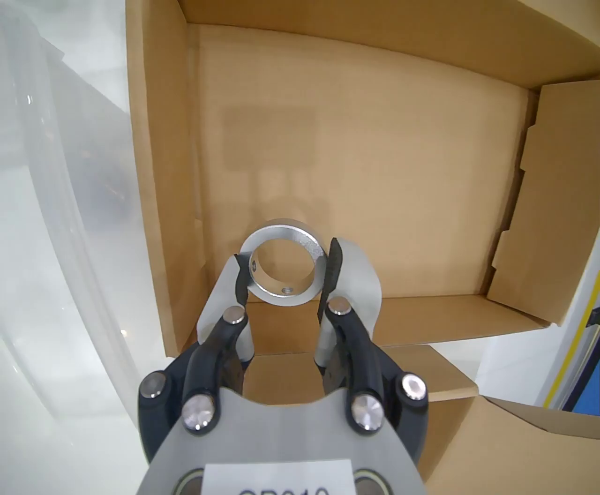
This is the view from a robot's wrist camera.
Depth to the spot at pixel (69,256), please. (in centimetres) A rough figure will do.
18 cm
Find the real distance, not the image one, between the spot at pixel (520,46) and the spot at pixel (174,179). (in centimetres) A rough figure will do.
24 cm
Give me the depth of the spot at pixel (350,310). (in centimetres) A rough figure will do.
8 cm
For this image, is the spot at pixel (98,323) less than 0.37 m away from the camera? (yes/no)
Yes
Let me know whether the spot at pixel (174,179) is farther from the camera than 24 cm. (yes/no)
No
